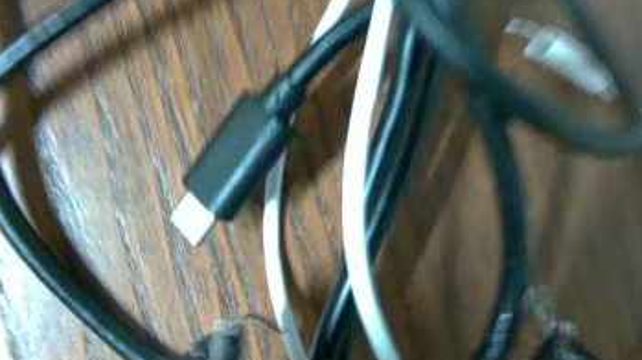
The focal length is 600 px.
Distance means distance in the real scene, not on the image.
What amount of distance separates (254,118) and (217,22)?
0.101 feet

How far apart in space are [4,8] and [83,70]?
0.02 meters

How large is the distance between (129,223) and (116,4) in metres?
0.04

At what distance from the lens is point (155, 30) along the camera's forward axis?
0.400ft

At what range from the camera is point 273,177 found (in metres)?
0.12

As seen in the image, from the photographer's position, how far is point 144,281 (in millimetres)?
121

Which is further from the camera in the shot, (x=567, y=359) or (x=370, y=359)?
(x=370, y=359)

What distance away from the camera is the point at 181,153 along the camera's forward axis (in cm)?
12.2

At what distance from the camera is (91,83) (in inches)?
4.75

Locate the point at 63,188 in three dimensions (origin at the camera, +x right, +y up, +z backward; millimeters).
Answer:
(-49, -2, -120)

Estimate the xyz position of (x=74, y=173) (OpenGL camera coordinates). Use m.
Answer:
(-0.047, 0.001, -0.120)

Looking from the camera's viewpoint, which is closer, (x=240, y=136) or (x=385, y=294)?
(x=240, y=136)

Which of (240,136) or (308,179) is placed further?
(308,179)

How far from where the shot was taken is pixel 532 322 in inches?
5.10

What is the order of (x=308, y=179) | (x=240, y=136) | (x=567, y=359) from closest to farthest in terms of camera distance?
(x=567, y=359) → (x=240, y=136) → (x=308, y=179)

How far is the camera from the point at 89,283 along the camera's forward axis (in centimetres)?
12.0

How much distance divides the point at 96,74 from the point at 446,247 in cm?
7.9

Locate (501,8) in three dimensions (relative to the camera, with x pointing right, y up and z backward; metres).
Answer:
(0.040, 0.038, -0.129)

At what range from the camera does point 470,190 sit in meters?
0.13

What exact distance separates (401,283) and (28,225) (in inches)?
2.91

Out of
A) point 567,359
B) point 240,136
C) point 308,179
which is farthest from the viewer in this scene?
point 308,179

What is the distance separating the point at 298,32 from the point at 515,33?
0.159ft

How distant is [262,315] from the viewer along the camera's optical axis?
0.12 meters
